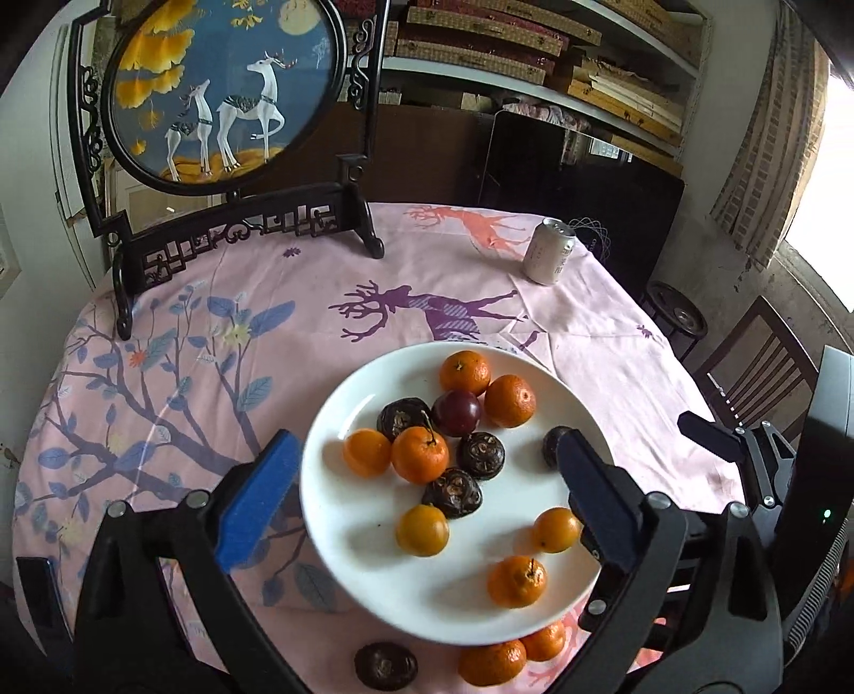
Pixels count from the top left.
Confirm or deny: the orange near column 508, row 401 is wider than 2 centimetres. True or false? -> true
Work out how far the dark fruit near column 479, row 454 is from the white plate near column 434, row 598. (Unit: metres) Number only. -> 0.117
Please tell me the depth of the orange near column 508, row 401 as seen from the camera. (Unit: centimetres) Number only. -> 26.1
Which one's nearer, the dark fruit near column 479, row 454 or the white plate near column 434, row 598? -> white plate
